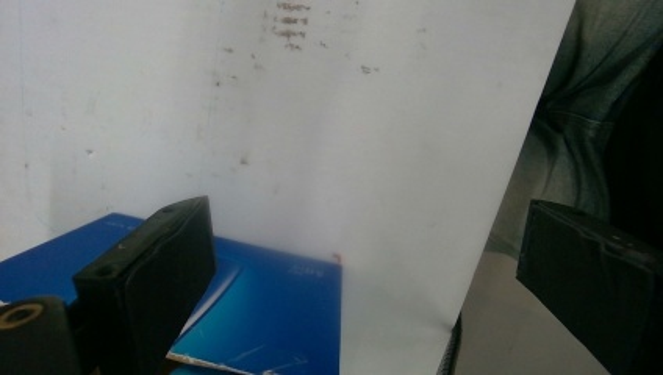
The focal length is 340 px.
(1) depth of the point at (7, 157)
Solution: 34.0 cm
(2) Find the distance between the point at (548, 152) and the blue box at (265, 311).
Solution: 41.2 cm
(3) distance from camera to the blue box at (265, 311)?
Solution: 25.7 cm
